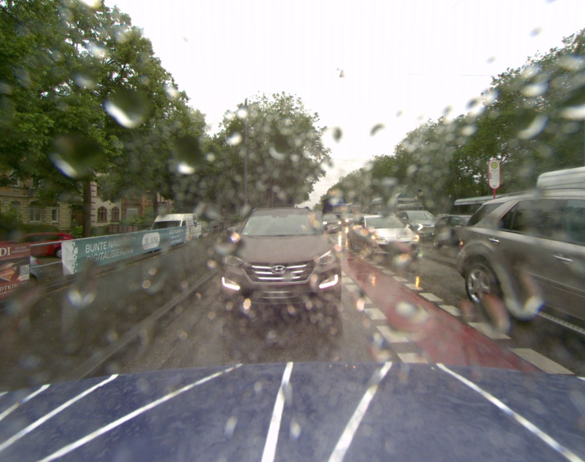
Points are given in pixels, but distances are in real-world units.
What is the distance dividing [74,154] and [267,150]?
71.7ft

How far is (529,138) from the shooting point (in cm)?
3726

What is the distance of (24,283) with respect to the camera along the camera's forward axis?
5121 millimetres

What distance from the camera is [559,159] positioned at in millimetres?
30101

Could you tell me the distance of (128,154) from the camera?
18.3m

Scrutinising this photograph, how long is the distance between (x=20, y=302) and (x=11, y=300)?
0.16 metres

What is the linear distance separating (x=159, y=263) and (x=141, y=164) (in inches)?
488

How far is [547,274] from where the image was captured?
10.8 feet

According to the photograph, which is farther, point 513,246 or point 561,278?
point 513,246

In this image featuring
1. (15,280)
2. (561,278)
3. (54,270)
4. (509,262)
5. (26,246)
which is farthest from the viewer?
(26,246)

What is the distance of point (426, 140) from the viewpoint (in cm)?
6707

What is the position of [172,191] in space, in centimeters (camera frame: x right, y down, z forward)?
(-1351, -451, 3260)

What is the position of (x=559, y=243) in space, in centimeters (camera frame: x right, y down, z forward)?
(296, 13, 328)

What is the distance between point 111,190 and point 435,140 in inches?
2195

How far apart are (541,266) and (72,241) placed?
68.5 feet

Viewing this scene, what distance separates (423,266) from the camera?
8819 millimetres

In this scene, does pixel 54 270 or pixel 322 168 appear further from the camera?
pixel 322 168

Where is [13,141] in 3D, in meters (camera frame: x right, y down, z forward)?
(-7.52, -2.42, 7.72)

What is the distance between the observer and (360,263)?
31.7ft

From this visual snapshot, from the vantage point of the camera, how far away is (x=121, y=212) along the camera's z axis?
4700 centimetres

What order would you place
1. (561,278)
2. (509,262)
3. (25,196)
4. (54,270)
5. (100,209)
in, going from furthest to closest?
(100,209), (25,196), (54,270), (509,262), (561,278)

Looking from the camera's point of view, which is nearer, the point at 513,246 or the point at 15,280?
the point at 513,246

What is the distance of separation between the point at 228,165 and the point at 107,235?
55.2 feet
